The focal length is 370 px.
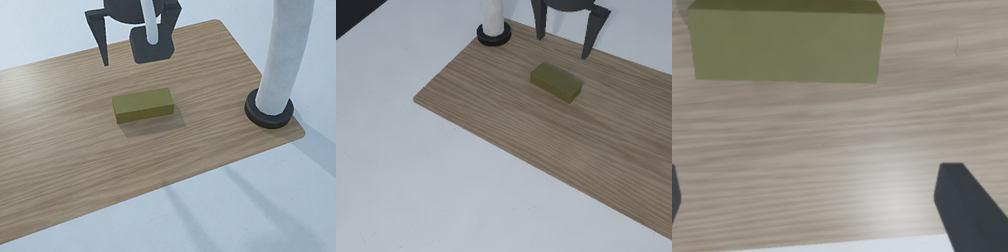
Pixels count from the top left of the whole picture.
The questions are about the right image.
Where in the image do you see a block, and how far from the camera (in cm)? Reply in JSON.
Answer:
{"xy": [785, 39], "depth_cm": 20.1}

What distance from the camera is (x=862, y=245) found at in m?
0.343

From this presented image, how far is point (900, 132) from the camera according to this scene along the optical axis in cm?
27.8

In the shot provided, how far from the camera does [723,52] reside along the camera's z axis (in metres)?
0.202

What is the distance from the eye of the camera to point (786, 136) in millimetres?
272

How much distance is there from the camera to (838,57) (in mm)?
210

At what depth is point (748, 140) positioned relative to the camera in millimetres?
271
